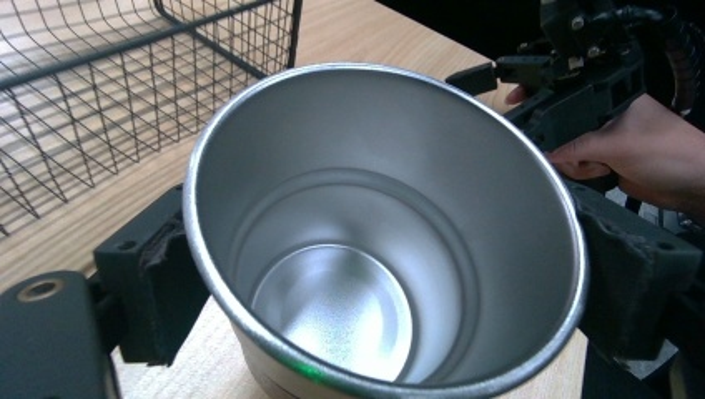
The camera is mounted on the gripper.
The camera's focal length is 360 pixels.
Estimate the distance between the camera and the spot at x=687, y=197. Use centimetres. Reply in plain English.

About 23.8 cm.

I need to know: is the spot at x=582, y=128 over 36 cm from the camera?

nope

Which is closer to where the photo was taken from, the spot at x=130, y=24 or the spot at x=451, y=47? Reply in plain English.

It looks like the spot at x=130, y=24 is nearer.

